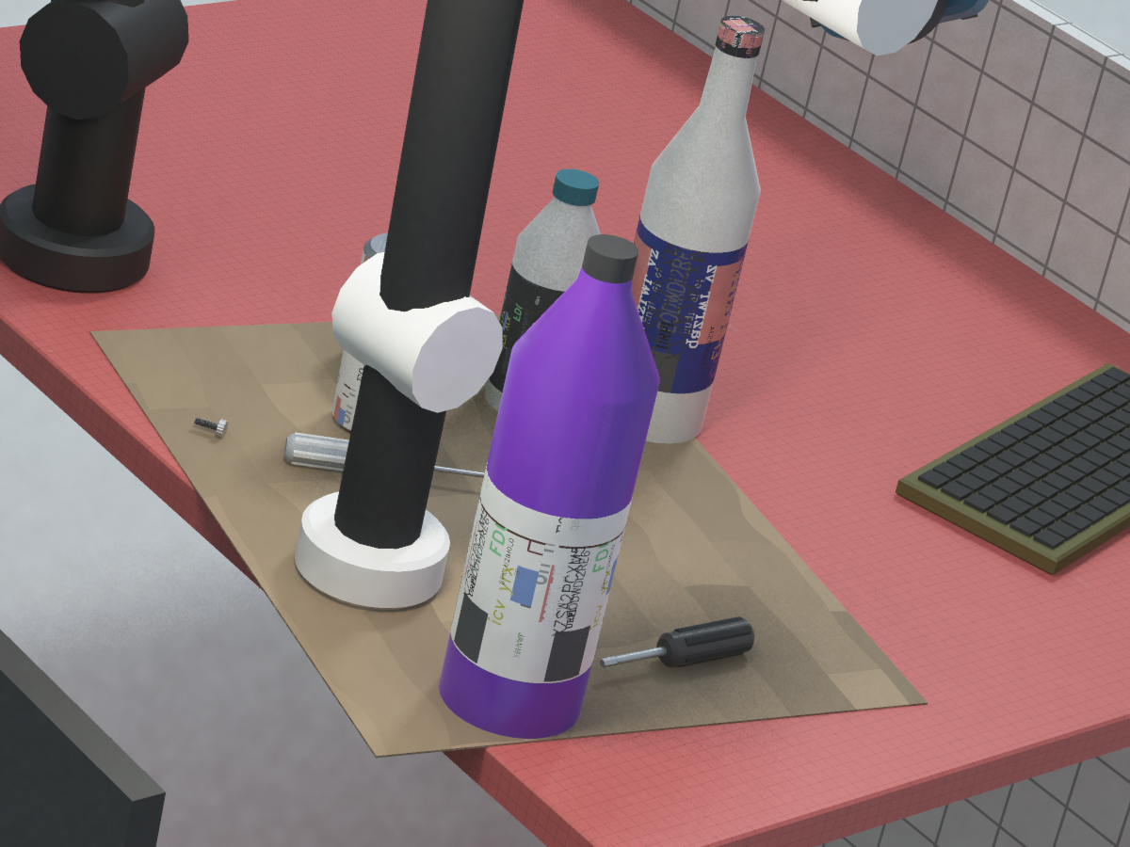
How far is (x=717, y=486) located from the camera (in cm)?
265.0

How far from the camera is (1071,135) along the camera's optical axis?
9.884ft

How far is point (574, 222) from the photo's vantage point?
103.15 inches

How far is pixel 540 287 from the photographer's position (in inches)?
103.49

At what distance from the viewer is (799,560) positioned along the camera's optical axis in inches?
101.68

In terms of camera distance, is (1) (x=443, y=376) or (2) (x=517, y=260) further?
(2) (x=517, y=260)

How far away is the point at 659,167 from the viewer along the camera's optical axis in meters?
2.618

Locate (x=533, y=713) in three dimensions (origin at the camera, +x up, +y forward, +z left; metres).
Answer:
(-0.174, 2.319, 0.019)

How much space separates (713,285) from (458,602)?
40.3cm

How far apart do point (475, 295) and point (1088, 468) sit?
462 mm

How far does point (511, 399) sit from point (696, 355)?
1.422 feet

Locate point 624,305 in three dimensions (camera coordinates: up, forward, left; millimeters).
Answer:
(68, 2222, -34)

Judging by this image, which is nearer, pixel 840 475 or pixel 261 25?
pixel 840 475

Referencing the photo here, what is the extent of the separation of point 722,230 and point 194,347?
375 millimetres

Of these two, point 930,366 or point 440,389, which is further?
point 930,366

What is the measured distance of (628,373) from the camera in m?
2.224

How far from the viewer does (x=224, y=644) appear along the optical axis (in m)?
3.545
